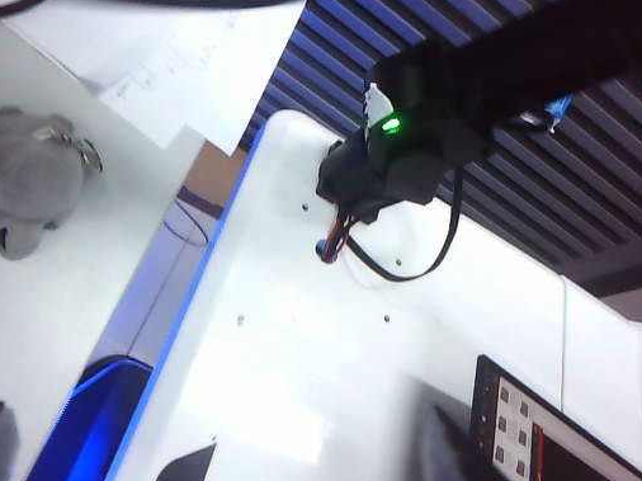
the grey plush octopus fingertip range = 245 millimetres
